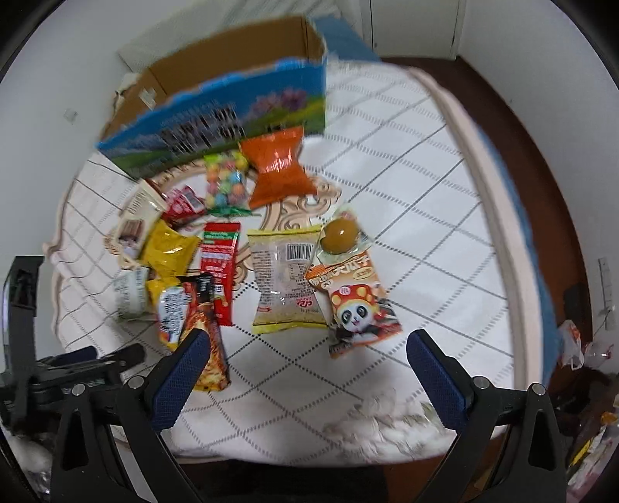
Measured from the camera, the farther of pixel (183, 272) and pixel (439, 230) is pixel (183, 272).
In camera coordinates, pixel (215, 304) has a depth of twelve inches.
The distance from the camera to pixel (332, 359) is ten inches.
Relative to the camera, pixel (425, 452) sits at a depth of seven inches.
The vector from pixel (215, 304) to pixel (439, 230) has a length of twelve inches.
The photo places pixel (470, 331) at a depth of nine inches.
